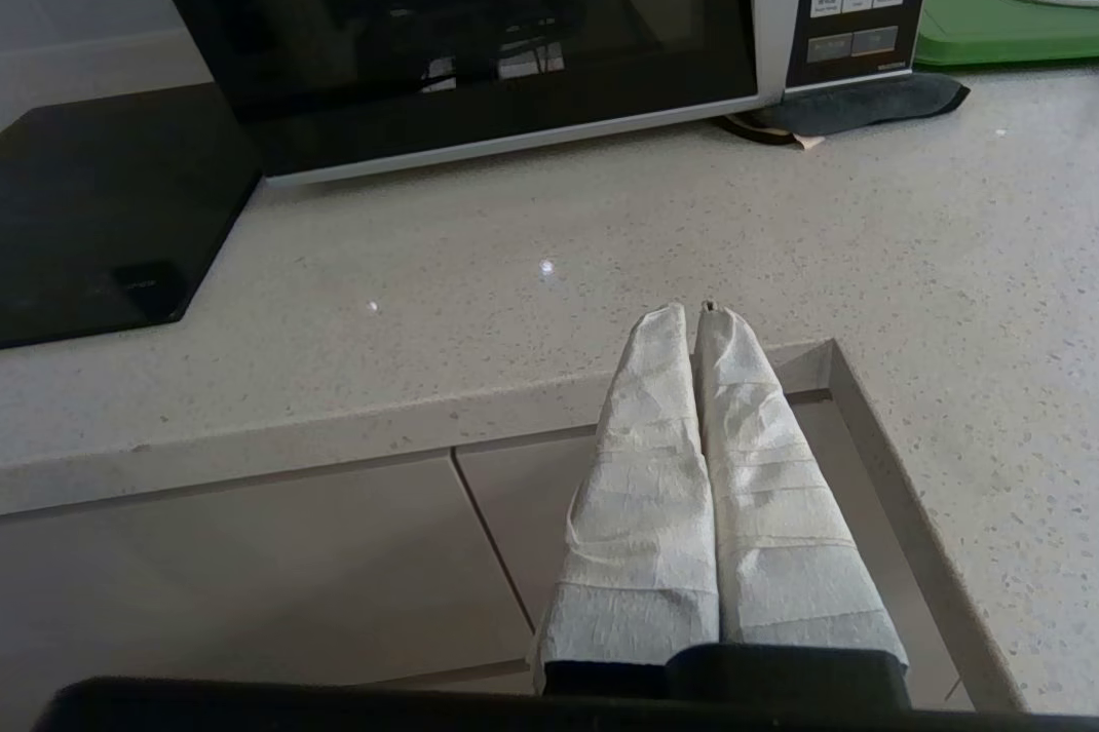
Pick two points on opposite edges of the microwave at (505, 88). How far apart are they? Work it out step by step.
True span: about 42.1 cm
Edges: (220, 88), (825, 88)
Apparent span = 825 - 220 = 605 px
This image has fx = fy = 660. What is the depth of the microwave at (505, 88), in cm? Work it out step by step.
Distance from the camera = focal length * true span / apparent span = 660 * 42.1 / 605 = 45.9 cm
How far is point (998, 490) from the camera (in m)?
0.28
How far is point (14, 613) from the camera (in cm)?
42.7
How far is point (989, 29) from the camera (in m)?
0.56
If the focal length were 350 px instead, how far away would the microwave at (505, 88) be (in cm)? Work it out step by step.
Distance from the camera = focal length * true span / apparent span = 350 * 42.1 / 605 = 24.4 cm
